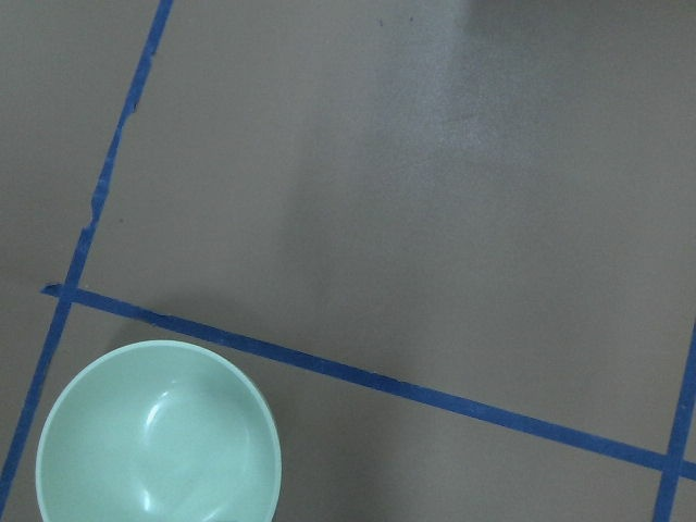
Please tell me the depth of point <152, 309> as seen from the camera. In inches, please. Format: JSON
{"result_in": 13.0}
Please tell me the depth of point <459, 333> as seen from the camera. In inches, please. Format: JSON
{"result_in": 12.5}
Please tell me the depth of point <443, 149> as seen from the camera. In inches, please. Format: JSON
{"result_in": 13.0}
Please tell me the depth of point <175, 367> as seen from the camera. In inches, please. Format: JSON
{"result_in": 11.6}
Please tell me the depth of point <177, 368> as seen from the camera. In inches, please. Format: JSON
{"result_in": 11.7}
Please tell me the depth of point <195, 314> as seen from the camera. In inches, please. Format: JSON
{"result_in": 13.0}
